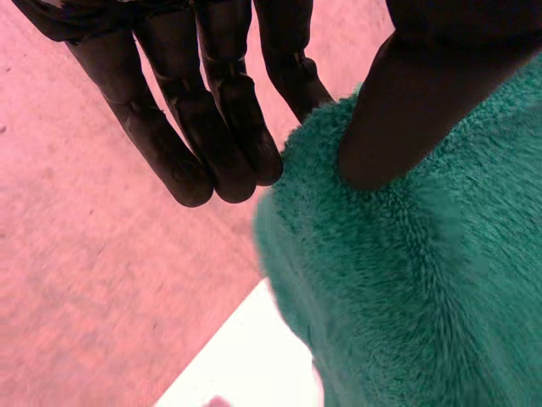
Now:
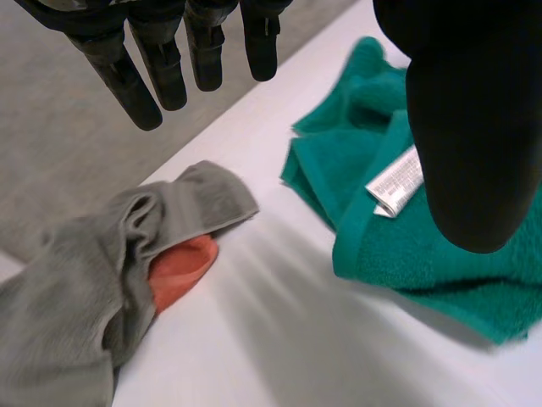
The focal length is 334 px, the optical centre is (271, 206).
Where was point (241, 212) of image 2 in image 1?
out of view
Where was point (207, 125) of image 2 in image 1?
[222, 323]
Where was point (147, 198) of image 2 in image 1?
out of view
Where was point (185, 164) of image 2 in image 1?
[201, 385]
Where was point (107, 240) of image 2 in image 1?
out of view
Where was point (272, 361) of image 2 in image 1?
out of view
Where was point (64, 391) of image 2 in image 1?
out of view
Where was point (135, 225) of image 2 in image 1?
out of view
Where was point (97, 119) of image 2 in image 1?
[106, 345]
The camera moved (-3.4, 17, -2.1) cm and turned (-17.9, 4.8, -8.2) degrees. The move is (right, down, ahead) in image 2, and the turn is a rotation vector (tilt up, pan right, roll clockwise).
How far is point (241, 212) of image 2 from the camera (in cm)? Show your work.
Match in image 1: out of view, so can't triangulate
Depth ≈ 38.0 cm
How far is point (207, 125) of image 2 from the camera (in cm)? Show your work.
Match in image 1: (222, 323)
Lens distortion: small
With the camera's turn undone = (222, 323) rotated by (17.9, -4.8, 8.2) degrees = (188, 206)
Disparity in y = 206 - 125 = 81 px
Pixels from centre = 206 - 206 = 0 px
Depth = (focal length × move down - pixels from centre × move ahead) / disparity = (334 × 17 - 0 × (-2.1)) / 81 = (5678 - 0) / 81 = 5678 / 81 = 70.1 cm
